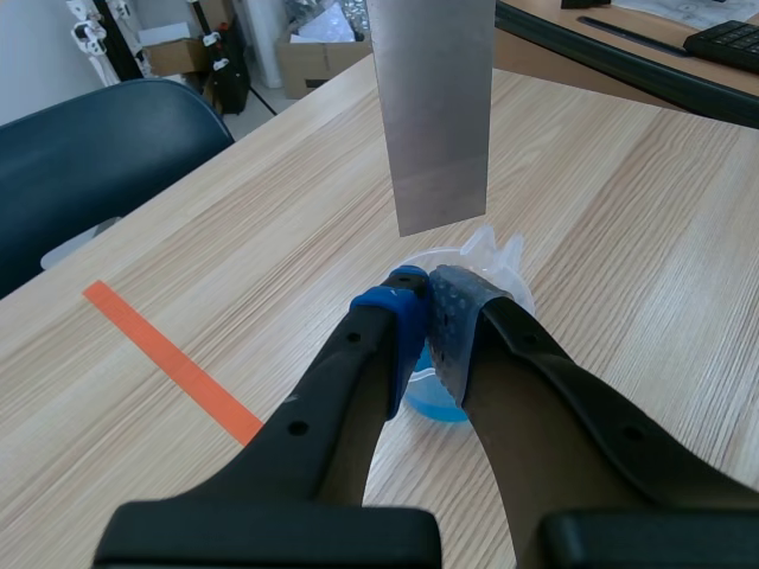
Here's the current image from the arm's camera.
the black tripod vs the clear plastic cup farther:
black tripod
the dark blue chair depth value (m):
0.534
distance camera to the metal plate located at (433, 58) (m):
0.185
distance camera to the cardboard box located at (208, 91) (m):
1.777
